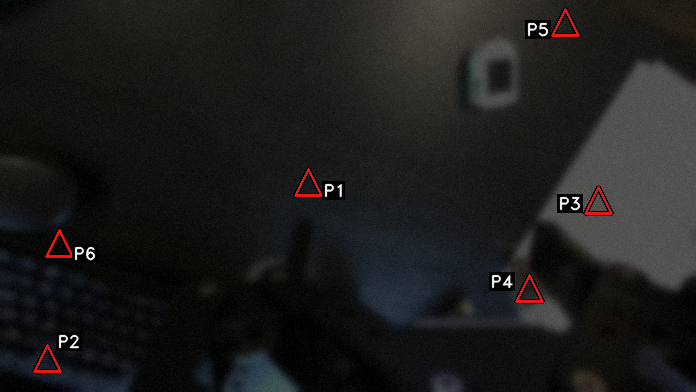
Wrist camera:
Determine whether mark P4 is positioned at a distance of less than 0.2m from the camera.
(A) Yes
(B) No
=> B
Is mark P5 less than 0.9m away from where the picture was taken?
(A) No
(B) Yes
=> B
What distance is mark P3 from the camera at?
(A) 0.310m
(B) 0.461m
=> B
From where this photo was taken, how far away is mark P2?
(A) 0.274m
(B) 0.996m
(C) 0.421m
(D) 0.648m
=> C
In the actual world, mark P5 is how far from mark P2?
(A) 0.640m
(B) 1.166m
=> A
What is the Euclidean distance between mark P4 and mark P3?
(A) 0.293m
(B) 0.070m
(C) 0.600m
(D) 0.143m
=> D
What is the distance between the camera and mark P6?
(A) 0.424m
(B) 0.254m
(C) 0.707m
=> A
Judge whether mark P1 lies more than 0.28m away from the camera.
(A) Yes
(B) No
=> A
